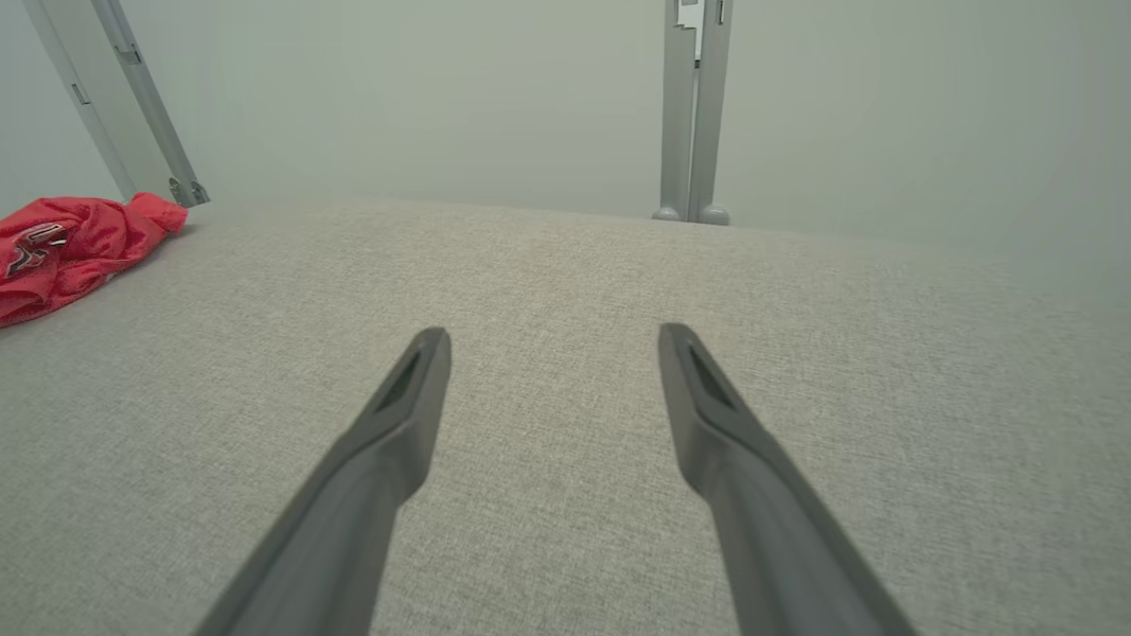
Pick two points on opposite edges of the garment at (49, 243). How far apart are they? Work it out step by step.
Actual span ~ 8.4 cm
Edges: (30, 203), (75, 299)
Apparent span = sqrt((75 - 30)**2 + (299 - 203)**2) = 106 px
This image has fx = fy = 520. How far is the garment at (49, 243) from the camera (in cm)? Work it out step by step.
Depth = focal length * actual span / apparent span = 520 * 8.4 / 106 = 41.2 cm
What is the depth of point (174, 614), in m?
0.19
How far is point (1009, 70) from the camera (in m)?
0.52
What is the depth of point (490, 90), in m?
0.74
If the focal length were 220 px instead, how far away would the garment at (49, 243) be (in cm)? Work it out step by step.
Depth = focal length * actual span / apparent span = 220 * 8.4 / 106 = 17.4 cm
